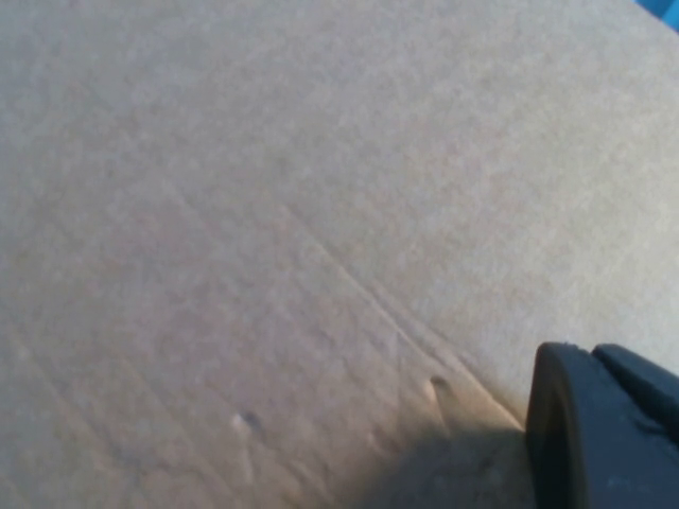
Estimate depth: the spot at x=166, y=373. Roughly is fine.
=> 0.10 m.
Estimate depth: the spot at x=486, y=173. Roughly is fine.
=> 0.13 m.
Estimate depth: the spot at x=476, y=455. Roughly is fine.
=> 0.10 m.
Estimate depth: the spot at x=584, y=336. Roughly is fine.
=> 0.12 m.
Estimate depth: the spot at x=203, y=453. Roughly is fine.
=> 0.09 m.
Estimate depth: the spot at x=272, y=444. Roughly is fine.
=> 0.10 m.
